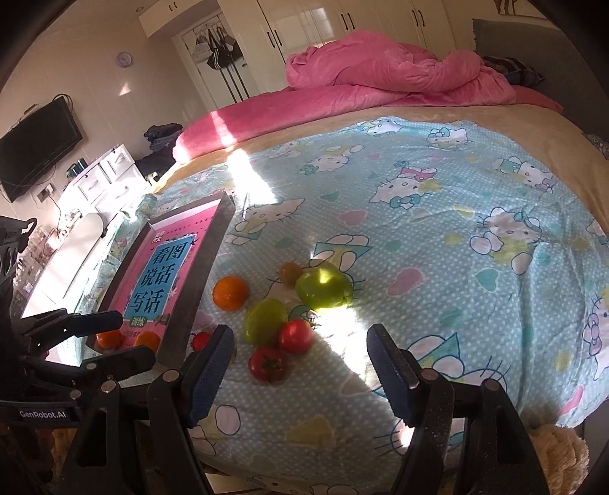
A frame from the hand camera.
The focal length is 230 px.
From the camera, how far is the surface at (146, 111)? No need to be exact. 164cm.
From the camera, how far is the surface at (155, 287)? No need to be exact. 31cm.
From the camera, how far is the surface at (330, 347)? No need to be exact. 19cm.
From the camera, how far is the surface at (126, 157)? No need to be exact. 120cm.
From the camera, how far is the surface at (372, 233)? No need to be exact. 26cm.
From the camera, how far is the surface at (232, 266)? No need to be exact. 30cm.
